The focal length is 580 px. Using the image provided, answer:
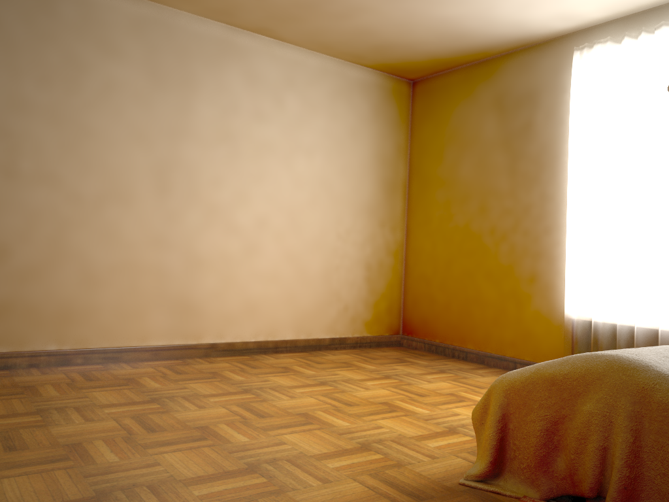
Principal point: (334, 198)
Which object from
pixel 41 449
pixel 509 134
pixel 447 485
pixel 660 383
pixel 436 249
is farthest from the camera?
pixel 436 249

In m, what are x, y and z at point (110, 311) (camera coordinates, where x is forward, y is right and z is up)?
(3.78, -1.47, -0.74)

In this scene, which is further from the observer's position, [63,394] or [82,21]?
[82,21]

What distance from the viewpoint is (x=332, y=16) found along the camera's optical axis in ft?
13.5

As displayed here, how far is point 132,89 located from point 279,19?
117 centimetres

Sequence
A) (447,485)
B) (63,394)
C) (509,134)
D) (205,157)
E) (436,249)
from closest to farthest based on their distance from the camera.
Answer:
(447,485) < (63,394) < (205,157) < (509,134) < (436,249)

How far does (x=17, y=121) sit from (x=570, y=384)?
3.34 m

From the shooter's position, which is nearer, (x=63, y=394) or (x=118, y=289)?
(x=63, y=394)

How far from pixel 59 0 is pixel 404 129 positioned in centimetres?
304

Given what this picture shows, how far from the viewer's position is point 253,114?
14.7ft

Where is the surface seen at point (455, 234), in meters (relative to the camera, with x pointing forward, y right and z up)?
(4.87, 1.02, -0.30)

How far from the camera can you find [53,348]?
357 cm

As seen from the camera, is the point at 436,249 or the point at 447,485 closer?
the point at 447,485

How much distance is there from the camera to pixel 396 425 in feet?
8.83

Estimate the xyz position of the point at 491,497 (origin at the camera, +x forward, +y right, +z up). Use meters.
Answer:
(1.91, 0.52, -0.99)

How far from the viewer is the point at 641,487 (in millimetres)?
1631

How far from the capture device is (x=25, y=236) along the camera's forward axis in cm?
351

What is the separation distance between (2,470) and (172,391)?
1.22m

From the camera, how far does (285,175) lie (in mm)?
4620

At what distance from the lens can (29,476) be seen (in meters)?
1.87

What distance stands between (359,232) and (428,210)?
0.66 m

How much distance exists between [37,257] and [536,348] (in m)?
3.40

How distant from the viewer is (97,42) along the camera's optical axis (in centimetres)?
382
